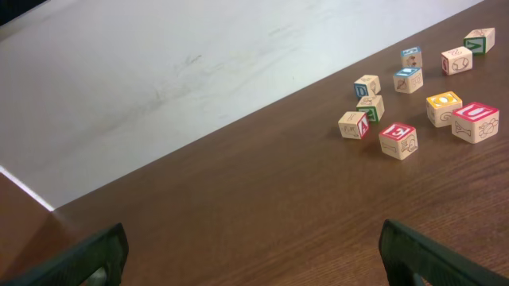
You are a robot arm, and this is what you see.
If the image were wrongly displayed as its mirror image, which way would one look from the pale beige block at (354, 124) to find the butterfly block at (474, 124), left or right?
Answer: left
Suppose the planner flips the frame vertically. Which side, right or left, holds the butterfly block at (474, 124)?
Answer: right
